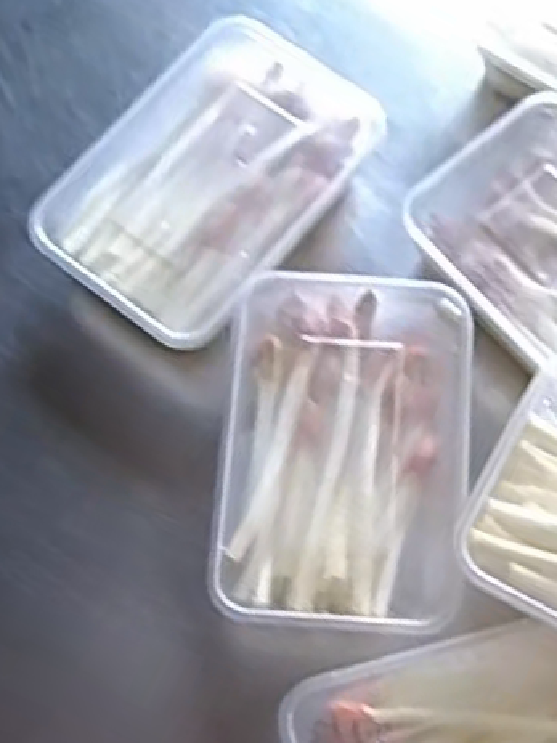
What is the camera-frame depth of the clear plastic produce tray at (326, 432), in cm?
47.2
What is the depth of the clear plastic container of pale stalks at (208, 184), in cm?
51.2
